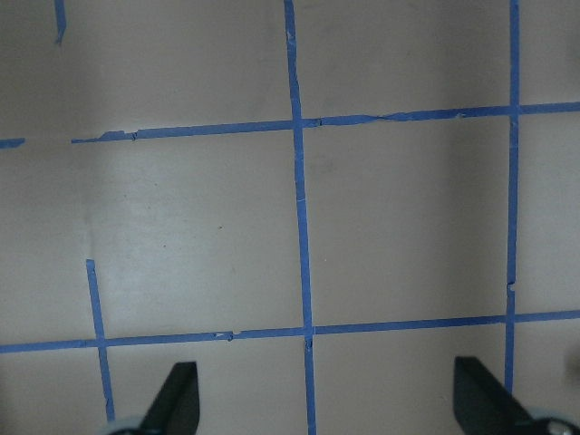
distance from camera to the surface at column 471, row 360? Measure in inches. The surface at column 471, row 360 sits about 5.5 in away.
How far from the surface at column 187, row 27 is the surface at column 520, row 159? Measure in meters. About 0.390 m apart.
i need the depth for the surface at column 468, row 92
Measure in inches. 18.0 in from the camera.
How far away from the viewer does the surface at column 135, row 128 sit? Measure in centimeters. About 46.3 cm from the camera.
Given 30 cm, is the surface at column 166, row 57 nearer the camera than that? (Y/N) N.
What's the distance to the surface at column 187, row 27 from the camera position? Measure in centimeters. Somewhere near 44.7 cm.
